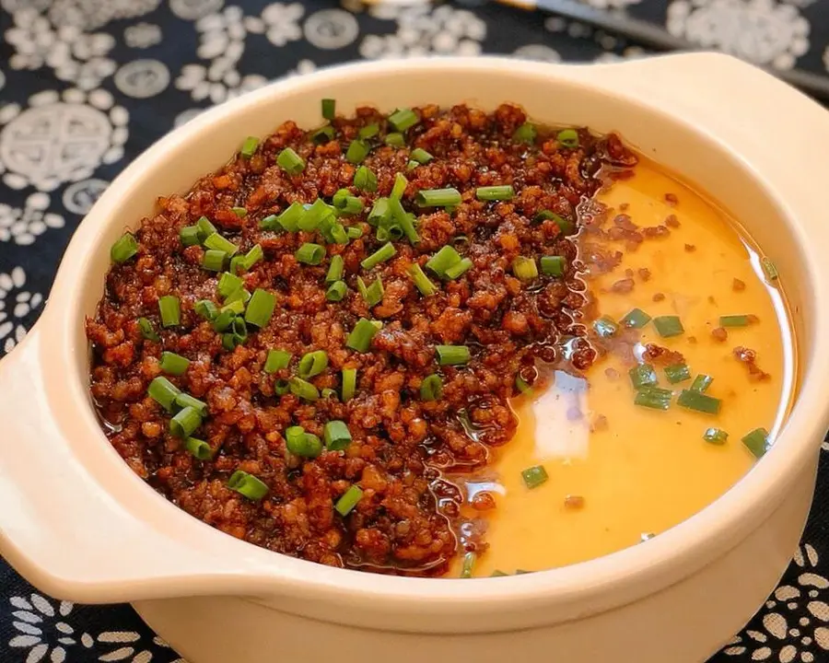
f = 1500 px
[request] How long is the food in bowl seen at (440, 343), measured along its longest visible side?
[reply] around 6.3 in
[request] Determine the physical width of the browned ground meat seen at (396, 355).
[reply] around 4.1 in
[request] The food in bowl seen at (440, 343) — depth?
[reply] around 13.5 in
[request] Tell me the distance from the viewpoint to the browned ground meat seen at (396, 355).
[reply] around 13.3 in
